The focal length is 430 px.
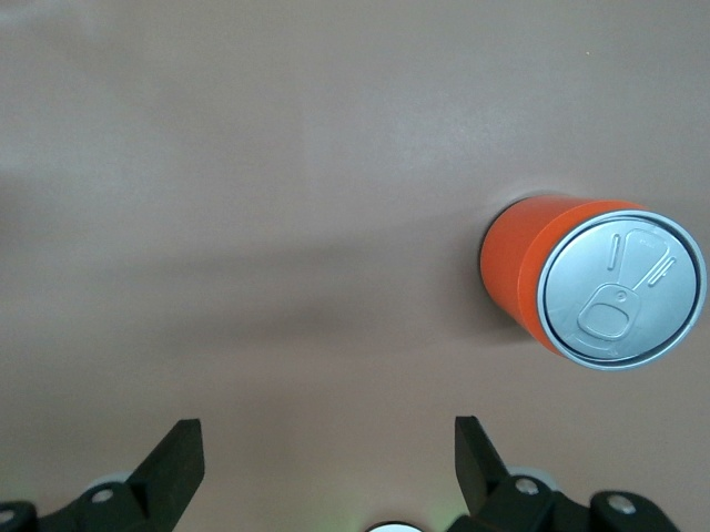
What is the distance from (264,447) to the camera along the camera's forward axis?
70.3cm

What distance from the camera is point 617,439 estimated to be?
67.3cm

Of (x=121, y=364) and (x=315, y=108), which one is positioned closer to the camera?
(x=315, y=108)

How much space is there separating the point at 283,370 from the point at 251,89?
41.8 centimetres

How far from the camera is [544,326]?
438 mm

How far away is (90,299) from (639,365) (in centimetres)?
74.3

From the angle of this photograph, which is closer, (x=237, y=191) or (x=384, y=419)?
(x=237, y=191)

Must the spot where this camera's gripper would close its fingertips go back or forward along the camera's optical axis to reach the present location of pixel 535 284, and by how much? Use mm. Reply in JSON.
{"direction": "forward", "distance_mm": 272}

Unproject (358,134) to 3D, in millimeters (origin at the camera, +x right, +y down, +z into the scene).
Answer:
(1, -185, 595)

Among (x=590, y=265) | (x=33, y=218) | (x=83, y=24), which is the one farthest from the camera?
(x=33, y=218)

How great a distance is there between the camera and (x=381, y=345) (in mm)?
658

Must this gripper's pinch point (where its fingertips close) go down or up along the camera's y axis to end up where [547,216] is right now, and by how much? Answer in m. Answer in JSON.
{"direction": "up", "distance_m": 0.116}

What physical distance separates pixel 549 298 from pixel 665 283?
11.3 centimetres

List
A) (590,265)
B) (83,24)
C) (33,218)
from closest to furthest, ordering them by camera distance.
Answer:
(590,265)
(83,24)
(33,218)

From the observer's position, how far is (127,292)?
0.657m

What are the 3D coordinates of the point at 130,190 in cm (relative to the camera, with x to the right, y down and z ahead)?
(-33.3, -11.4, 62.4)

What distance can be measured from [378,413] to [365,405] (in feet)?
0.086

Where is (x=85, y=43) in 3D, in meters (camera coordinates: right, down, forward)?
(-0.374, -0.308, 0.585)

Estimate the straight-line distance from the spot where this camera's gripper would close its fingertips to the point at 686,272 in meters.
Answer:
0.426

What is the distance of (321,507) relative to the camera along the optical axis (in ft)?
2.371

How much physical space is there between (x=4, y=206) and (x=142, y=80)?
0.289 m

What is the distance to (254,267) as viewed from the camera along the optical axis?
25.21 inches

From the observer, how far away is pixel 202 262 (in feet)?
2.106

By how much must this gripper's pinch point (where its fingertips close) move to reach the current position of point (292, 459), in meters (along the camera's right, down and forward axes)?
(-0.097, 0.257, 0.542)

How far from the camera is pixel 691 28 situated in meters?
0.550

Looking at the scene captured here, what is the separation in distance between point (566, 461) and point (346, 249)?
0.492 m

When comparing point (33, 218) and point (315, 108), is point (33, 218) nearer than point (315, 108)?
No
